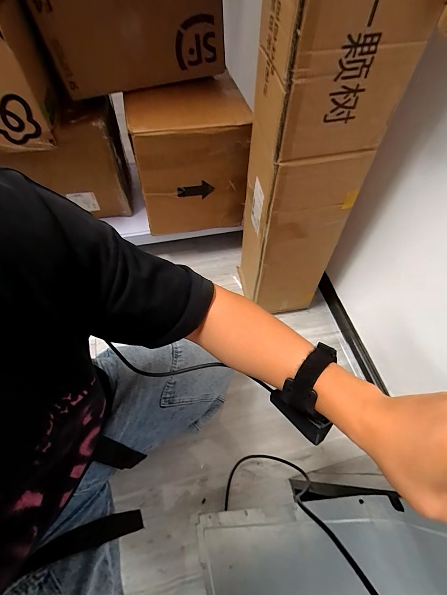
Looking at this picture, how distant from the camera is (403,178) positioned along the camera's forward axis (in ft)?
2.239

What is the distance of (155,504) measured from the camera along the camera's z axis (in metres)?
0.674

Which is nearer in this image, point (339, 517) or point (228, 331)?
point (228, 331)

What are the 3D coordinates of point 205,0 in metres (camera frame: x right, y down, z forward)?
(-0.038, -0.613, 0.588)

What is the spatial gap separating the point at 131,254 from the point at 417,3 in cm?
49.0

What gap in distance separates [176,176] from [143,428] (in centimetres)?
60.1

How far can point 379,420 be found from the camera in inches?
9.47

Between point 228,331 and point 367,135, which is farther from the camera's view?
point 367,135

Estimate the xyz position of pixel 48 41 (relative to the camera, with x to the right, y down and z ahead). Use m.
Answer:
(-0.375, -0.547, 0.611)

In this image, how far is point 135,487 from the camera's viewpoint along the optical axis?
69.3cm

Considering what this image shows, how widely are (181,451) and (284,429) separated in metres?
0.286

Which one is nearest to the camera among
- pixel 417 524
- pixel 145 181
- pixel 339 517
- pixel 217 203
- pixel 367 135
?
pixel 417 524

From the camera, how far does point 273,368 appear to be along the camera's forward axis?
0.300m

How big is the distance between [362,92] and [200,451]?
82.9cm

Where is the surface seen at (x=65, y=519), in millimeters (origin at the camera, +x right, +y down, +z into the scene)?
(-219, 306, 394)

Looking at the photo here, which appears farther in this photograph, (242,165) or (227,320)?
(242,165)

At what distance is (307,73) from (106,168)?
0.611 m

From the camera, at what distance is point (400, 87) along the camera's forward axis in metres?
0.436

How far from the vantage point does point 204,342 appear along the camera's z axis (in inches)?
13.43

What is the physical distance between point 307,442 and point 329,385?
0.595m

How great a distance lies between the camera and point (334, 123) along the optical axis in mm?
464

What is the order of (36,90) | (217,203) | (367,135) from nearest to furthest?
1. (367,135)
2. (36,90)
3. (217,203)

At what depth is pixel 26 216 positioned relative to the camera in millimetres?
217
